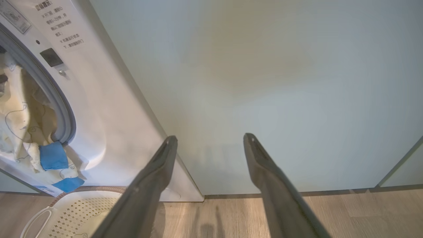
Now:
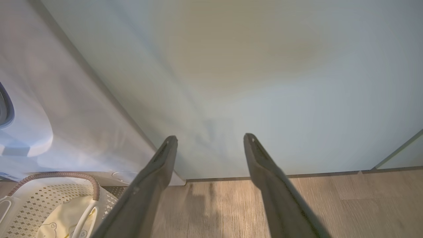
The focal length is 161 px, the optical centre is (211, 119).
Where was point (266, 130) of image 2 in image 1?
[274, 150]
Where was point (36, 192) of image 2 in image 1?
[72, 204]
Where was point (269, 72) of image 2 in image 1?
[273, 108]
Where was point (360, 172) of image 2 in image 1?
[367, 190]
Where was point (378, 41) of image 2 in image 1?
[348, 87]
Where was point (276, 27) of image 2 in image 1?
[275, 82]
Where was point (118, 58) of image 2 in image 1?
[171, 100]
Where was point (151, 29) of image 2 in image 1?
[195, 85]
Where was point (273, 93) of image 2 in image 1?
[277, 122]
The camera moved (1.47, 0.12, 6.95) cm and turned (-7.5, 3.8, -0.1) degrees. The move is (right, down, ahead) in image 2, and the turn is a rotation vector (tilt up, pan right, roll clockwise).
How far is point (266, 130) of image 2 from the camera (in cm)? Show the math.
Same point in image 1: (274, 150)
Lens distortion: small
With the camera's turn undone = (274, 150) rotated by (7.5, -3.8, 0.1) degrees = (261, 128)
Shift in x = 261 - 266 = -5 px, too small to triangulate
Depth ≈ 22.7 cm
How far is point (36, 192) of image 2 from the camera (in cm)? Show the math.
Same point in image 1: (72, 204)
Lens distortion: too large to triangulate
Depth ≈ 41.2 cm
